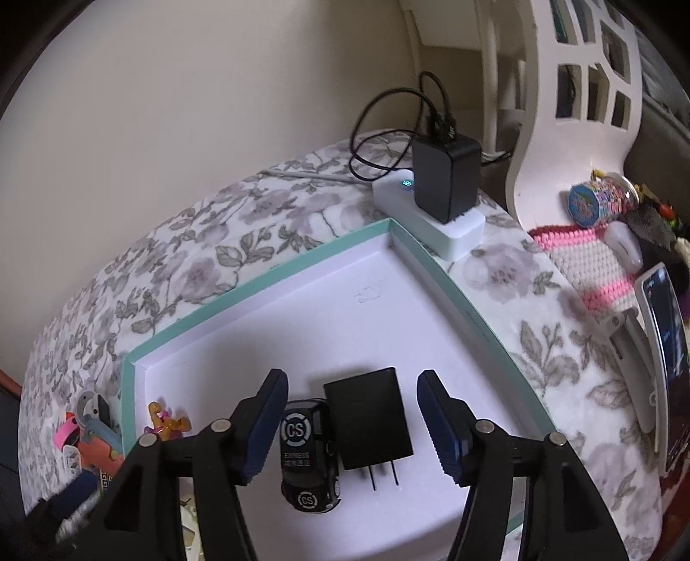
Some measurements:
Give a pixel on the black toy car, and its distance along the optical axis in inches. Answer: (308, 458), 4.8 in
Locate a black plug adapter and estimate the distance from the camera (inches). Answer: (371, 419), 5.0 in
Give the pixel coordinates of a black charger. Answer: (444, 181)
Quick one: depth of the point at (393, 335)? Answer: Around 7.2 in.
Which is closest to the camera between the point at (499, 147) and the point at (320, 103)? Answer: The point at (499, 147), it seems.
